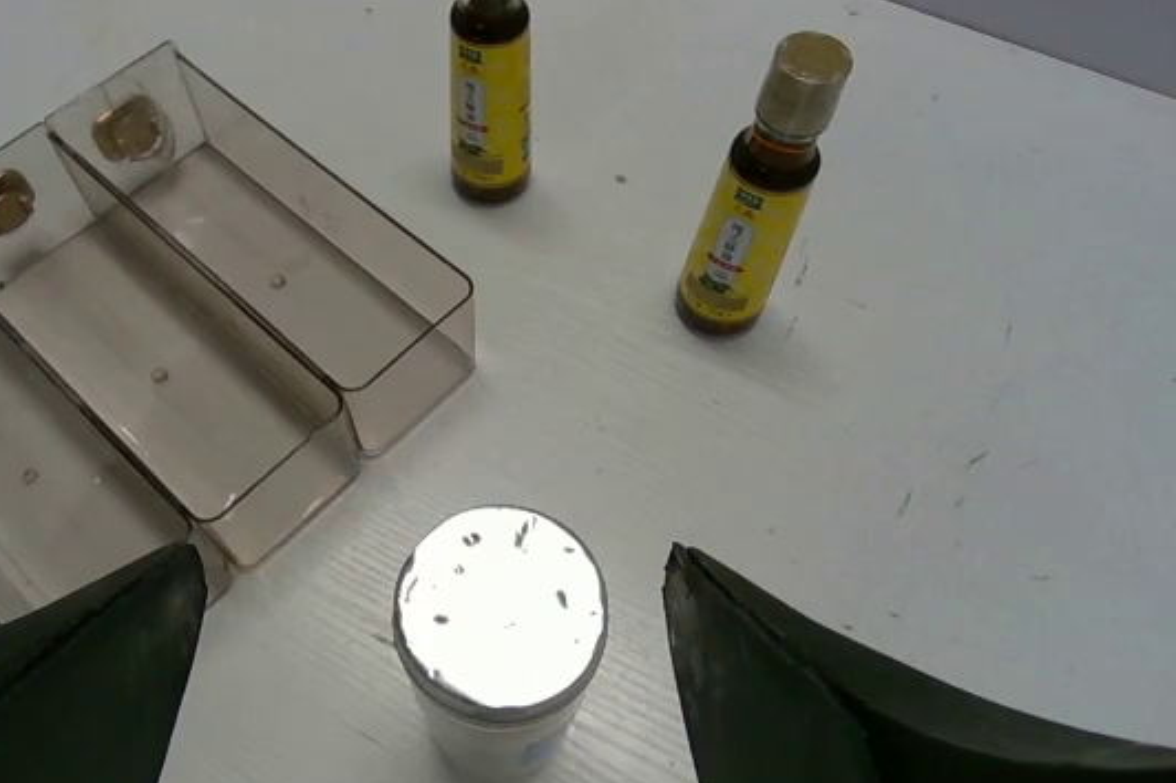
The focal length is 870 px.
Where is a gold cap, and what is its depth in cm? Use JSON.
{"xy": [810, 69], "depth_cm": 30.9}
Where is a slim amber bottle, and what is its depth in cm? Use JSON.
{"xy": [770, 169], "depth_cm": 34.4}
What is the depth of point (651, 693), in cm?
36.3
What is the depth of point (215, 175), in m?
0.49
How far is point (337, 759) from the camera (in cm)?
35.4
